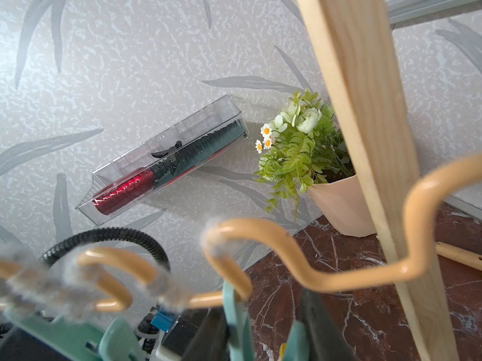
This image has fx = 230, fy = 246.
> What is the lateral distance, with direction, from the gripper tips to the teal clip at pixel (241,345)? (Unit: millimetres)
left 9 mm
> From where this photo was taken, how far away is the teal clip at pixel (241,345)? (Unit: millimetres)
roughly 76 mm
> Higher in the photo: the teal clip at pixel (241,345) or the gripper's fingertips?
the gripper's fingertips
